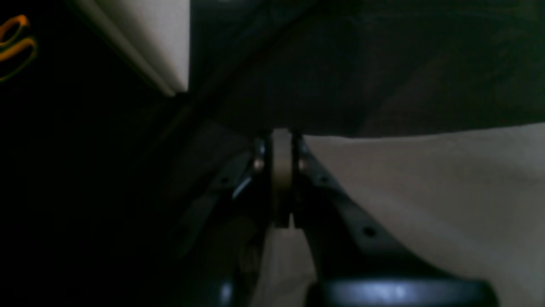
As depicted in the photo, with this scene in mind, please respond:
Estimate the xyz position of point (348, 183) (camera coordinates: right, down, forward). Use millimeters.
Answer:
(70, 27, 225)

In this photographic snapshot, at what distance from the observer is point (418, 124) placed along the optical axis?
0.23 metres

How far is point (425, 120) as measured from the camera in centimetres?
23.6

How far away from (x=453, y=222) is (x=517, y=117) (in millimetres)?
134

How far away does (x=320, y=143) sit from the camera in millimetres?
227

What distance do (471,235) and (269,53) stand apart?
270mm

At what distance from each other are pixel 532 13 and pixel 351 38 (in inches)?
8.41

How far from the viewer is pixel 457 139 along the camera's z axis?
236 millimetres

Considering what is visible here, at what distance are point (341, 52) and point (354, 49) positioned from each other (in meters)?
0.01

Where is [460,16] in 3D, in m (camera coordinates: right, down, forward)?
(0.199, -0.151, 0.247)

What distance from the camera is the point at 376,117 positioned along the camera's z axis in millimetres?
233

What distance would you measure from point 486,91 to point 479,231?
146 millimetres

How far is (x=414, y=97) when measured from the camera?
0.777 ft

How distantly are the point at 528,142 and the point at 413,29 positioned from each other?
0.17 meters

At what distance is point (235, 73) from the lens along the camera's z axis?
0.749 ft

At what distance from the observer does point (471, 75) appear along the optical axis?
0.793 ft

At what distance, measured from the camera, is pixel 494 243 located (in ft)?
0.74

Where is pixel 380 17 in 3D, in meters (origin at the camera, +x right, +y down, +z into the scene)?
(0.110, -0.146, 0.242)
